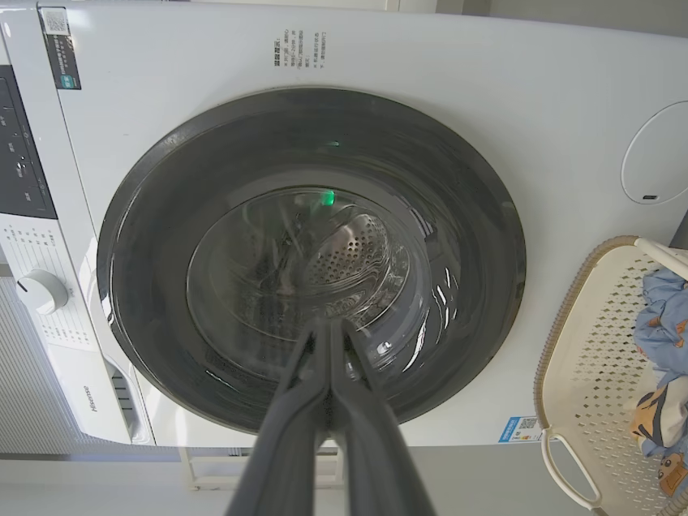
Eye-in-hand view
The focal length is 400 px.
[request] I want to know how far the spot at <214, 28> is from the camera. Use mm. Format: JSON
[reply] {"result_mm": 326}
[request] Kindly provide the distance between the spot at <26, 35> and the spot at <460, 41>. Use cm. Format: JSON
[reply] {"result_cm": 37.0}
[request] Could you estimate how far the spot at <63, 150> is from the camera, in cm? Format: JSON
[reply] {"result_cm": 36.4}
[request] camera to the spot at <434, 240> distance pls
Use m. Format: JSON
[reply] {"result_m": 0.435}
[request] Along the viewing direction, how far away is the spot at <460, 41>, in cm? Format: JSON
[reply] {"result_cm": 35.1}
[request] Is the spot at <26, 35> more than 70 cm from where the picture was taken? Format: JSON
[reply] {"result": false}
